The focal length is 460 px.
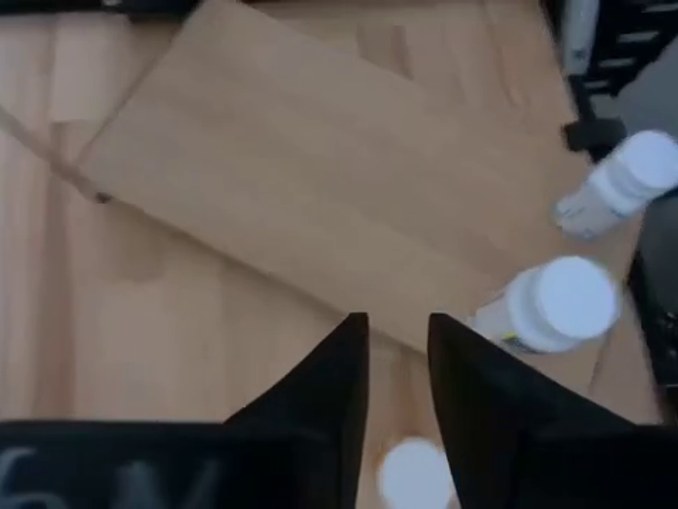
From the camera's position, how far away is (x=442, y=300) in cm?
32.1

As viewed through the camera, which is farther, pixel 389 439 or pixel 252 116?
pixel 252 116

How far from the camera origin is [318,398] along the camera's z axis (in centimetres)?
6.6

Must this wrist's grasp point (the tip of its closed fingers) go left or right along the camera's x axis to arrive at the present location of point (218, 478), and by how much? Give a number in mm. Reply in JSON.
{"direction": "left", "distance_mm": 25}

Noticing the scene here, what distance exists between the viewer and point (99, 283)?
365mm

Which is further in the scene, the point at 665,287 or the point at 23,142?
the point at 665,287

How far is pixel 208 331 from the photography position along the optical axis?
35.6 centimetres

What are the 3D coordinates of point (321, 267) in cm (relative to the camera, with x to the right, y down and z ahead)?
(-1.2, 1.0, 32.6)

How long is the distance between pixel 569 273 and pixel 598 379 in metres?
0.173

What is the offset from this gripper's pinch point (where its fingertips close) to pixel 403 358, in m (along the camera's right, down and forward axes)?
(0.035, 0.061, 0.245)

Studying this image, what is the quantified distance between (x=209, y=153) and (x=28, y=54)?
0.223 m

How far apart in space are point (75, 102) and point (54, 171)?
0.223 ft

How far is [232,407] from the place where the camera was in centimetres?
34.0

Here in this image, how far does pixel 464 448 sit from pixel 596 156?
409 mm

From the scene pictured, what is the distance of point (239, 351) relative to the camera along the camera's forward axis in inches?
13.86

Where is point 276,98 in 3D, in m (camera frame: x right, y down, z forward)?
(-0.049, -0.123, 0.366)

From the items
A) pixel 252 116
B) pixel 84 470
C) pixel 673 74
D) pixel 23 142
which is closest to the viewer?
pixel 84 470

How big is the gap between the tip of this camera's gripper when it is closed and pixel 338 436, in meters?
0.055

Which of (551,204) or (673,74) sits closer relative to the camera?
(551,204)

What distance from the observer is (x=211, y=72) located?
0.371 meters

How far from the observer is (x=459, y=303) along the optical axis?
32.1 cm

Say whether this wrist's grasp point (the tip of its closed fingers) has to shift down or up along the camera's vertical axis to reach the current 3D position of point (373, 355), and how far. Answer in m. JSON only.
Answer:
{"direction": "down", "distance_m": 0.058}

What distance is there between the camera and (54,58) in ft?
1.394

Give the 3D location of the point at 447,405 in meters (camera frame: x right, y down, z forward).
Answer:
(0.022, 0.030, 0.089)

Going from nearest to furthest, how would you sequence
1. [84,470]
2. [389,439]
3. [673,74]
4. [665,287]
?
1. [84,470]
2. [389,439]
3. [665,287]
4. [673,74]

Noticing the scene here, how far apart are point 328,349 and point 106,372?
320 millimetres

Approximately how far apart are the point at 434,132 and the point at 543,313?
18.6 cm
